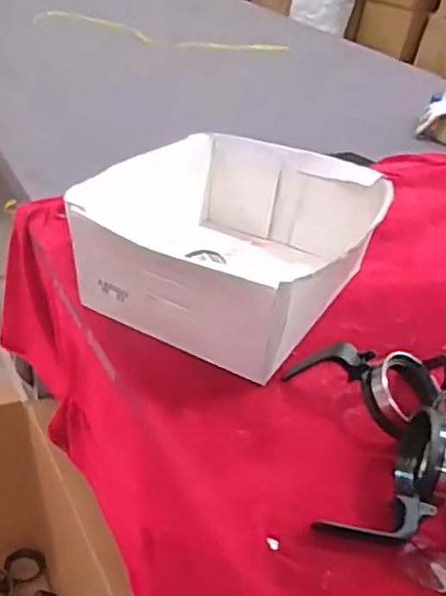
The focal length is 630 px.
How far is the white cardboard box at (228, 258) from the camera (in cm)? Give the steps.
Edges: (65, 192), (329, 307)
Physical size ≈ 30.8 cm
Size in pixels = sqrt((329 - 65)^2 + (307 - 192)^2) = 288 px
Depth = focal length * physical size / size in pixels = 630 * 30.8 / 288 = 67.4 cm
